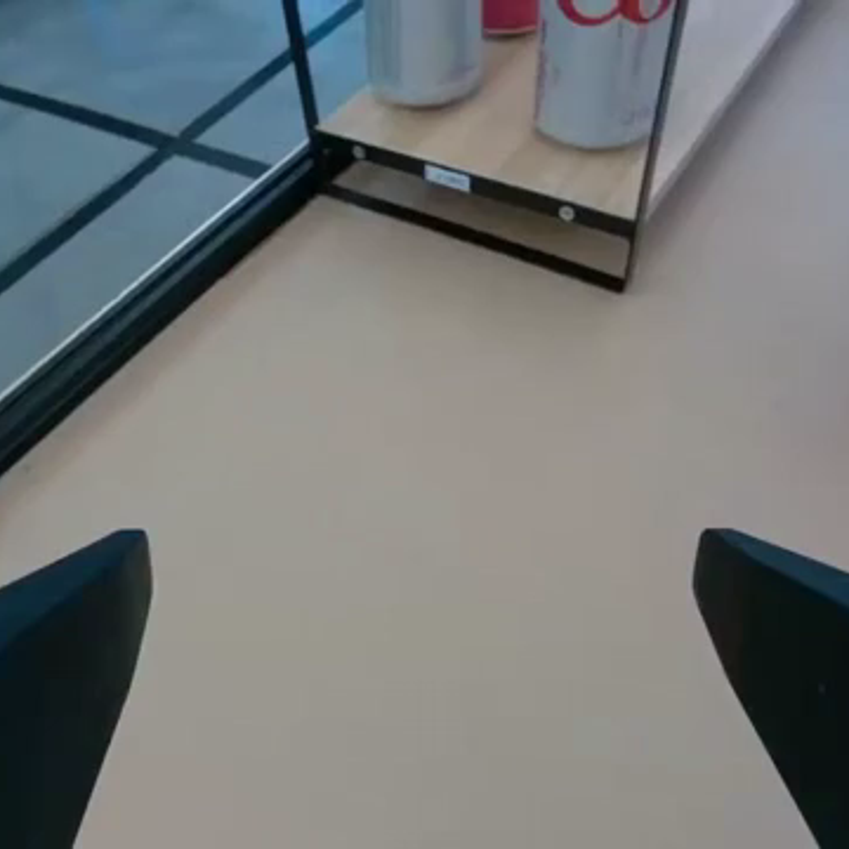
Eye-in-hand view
Query: In the gripper's own coordinates, how far up or down is the can seen at column 607, row 36 from its approach axis? I need it in inches. A rough figure will do.
Result: 4 inches up.
Query: Left or right of the claw is the can seen at column 607, row 36?
Result: Right.
Query: How much reach is still needed along the approach axis to get level with the can seen at column 607, row 36? I need it in inches. A rough figure will do.
Result: 12 inches.
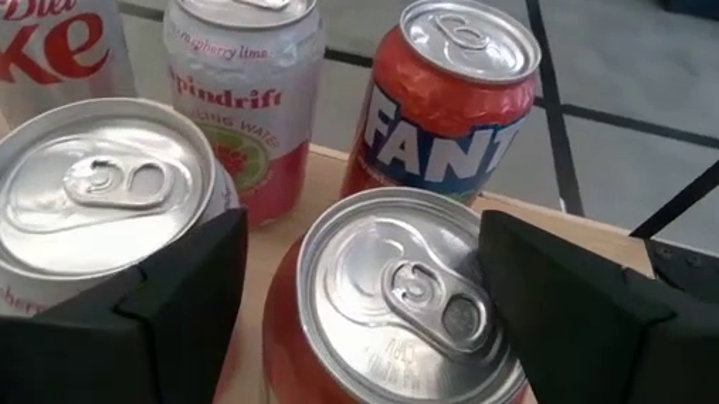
Query: Left or right of the claw is the slim silver can seen at column 101, row 179?
Result: Left.
Query: How much reach is still needed along the approach axis to get level with the raspberry lime can seen at column 243, row 29? I need it in inches. A rough figure will do.
Result: 3 inches.
